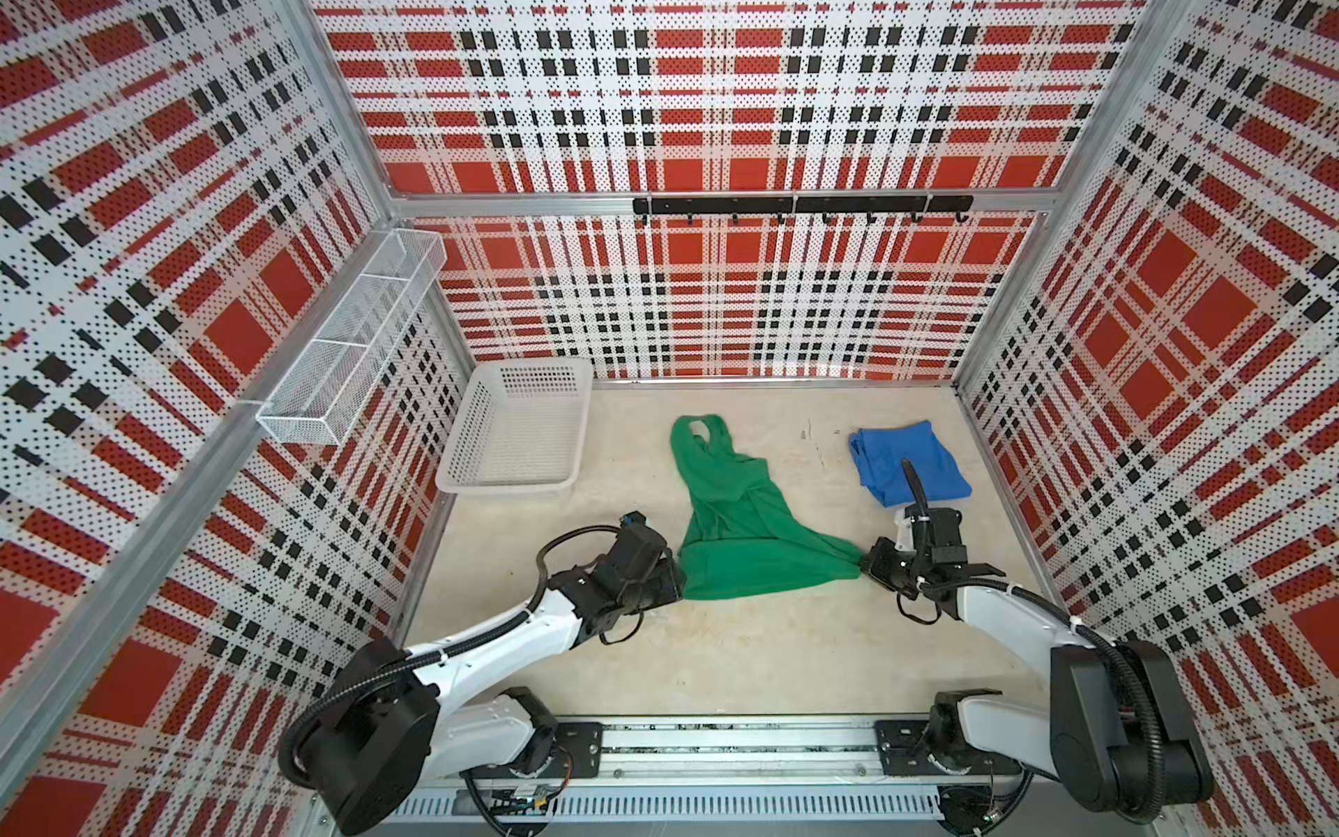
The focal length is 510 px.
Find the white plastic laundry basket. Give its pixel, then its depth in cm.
(519, 427), 115.2 cm
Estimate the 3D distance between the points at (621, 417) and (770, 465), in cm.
35.6
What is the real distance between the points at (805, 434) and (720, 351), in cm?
29.4
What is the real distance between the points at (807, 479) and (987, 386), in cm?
50.4
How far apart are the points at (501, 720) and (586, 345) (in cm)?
82.1
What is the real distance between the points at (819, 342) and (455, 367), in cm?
85.1
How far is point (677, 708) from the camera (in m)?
0.79
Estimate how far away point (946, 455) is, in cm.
106.1
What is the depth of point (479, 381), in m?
1.12
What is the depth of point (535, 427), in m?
1.15
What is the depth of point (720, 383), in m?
1.29
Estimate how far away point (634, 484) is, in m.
1.06
